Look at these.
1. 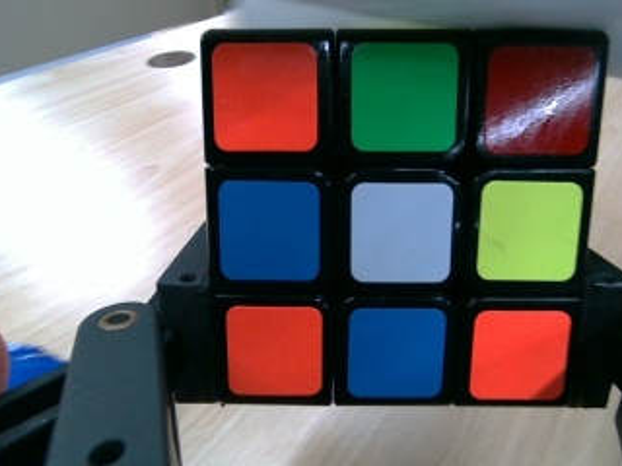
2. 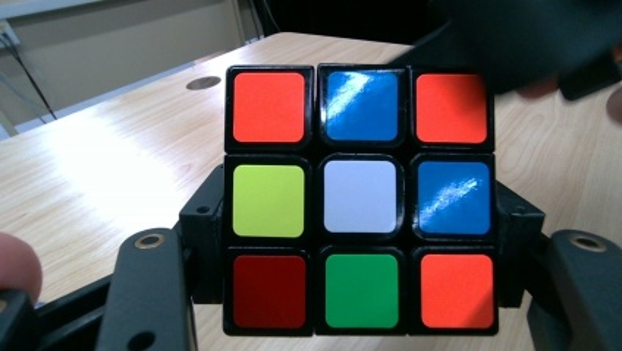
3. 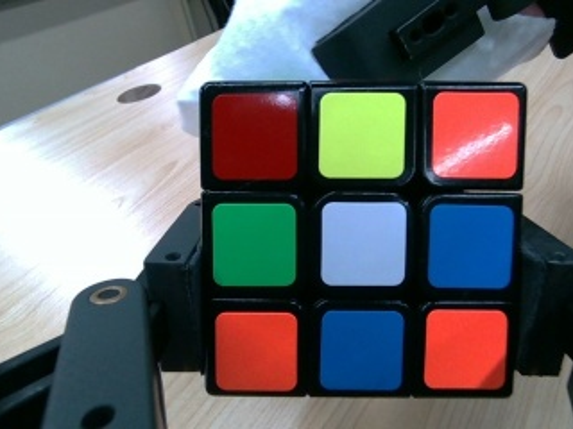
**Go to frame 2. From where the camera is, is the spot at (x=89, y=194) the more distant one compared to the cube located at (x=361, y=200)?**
yes

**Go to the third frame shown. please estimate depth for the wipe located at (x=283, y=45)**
0.109 m

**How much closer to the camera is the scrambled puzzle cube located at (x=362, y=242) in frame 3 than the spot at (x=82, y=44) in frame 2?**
1.237 m

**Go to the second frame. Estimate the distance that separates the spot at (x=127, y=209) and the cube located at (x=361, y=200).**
0.235 m

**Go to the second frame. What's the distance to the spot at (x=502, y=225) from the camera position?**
0.067 m

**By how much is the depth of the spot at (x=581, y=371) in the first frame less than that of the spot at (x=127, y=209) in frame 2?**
0.173 m

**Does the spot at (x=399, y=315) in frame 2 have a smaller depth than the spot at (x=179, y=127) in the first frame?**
yes

